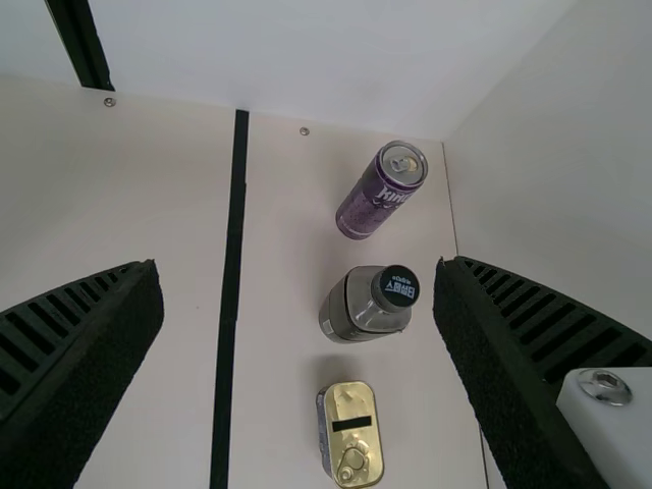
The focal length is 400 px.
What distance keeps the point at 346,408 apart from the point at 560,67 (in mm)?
425

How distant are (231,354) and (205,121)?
0.31 m

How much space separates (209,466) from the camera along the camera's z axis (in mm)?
402

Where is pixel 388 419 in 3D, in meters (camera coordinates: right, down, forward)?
(0.072, 0.205, 0.466)

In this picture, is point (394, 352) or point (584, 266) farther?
point (394, 352)

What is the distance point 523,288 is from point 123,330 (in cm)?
8.9

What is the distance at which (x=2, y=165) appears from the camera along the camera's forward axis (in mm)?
450

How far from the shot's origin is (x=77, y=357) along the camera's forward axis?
6.9cm

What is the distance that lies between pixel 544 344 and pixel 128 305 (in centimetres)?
8.6

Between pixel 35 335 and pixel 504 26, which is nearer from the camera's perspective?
pixel 35 335

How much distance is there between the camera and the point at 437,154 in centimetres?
62.8

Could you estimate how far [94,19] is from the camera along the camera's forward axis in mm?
419

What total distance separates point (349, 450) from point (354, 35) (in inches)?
17.49

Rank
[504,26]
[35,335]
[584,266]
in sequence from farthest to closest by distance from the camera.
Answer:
[504,26] → [584,266] → [35,335]

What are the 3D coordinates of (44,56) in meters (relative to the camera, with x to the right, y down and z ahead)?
(-0.331, -0.220, 0.464)

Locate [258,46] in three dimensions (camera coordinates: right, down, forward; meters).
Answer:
(-0.079, -0.227, 0.458)

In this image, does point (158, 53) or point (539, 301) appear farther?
point (158, 53)

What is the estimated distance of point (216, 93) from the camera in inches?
20.73

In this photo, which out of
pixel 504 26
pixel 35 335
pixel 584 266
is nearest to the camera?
pixel 35 335

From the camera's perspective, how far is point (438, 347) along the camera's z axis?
20.25 inches

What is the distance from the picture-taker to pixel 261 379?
0.44 metres

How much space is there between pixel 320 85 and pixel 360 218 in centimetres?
18.5

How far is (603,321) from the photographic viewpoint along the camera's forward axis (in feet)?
0.25
